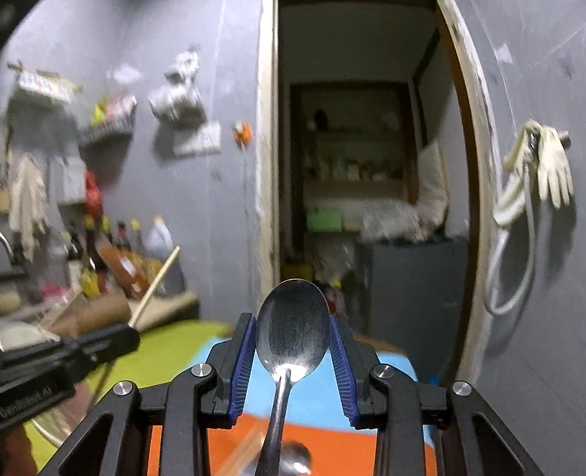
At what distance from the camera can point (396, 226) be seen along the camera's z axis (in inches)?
45.80

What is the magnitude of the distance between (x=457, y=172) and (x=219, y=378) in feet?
4.786

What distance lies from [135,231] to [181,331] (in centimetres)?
50.8

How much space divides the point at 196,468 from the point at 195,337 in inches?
19.74

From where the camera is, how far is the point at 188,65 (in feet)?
2.310

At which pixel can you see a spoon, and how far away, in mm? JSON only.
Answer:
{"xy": [296, 466], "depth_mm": 188}

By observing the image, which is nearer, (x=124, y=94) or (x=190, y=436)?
(x=190, y=436)

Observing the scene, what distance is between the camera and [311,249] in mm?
2017

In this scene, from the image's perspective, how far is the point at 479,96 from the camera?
62.2cm

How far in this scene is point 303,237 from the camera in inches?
77.66

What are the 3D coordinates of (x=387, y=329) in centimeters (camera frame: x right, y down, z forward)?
(42.2, 40.0, 108.0)

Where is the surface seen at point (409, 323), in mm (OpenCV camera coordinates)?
(524, 375, 1065)

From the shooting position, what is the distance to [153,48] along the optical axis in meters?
0.791

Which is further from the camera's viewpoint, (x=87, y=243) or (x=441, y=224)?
(x=441, y=224)

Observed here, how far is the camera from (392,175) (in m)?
1.914

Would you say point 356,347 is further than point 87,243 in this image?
No

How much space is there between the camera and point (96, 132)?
73.4 cm

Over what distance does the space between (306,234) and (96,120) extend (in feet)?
5.191
